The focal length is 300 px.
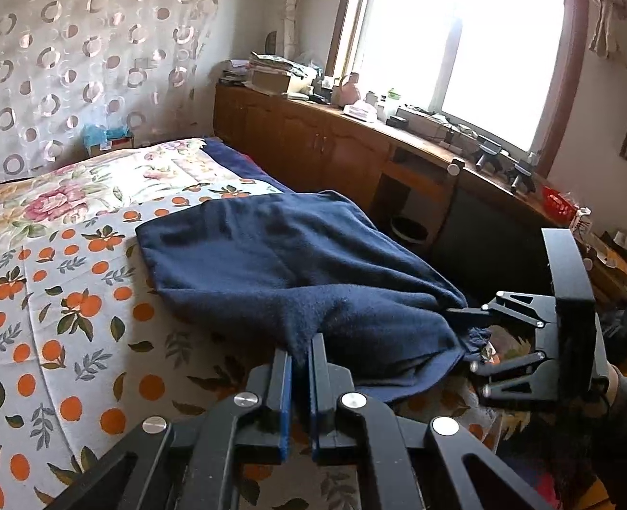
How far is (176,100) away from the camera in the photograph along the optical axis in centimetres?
170.2

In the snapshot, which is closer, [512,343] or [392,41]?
[512,343]

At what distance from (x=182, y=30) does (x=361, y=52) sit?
120.2cm

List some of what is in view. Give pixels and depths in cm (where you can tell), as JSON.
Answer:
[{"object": "bed", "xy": [20, 332]}, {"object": "bright window", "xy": [466, 40]}, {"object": "sheer curtain", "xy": [44, 68]}, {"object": "long wooden cabinet", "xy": [318, 150], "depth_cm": 154.0}]

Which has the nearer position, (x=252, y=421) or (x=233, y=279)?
(x=252, y=421)

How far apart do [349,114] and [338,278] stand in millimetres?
1409

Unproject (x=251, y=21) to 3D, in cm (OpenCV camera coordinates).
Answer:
(-43.8, -178.6, 170.1)

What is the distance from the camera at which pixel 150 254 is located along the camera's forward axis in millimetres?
269

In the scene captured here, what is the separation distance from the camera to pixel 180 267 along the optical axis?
26.3 centimetres

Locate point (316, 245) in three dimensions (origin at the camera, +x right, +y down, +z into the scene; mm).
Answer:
(3, -9, 291)

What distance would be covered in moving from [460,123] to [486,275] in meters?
1.054

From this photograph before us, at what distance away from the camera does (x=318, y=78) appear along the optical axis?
168.7cm

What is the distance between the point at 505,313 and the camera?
0.211 meters

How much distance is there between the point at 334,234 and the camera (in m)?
0.313

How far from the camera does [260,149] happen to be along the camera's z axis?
1.803 meters

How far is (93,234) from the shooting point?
0.934ft

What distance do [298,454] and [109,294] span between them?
0.215 metres

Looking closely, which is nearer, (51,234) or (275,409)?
(275,409)
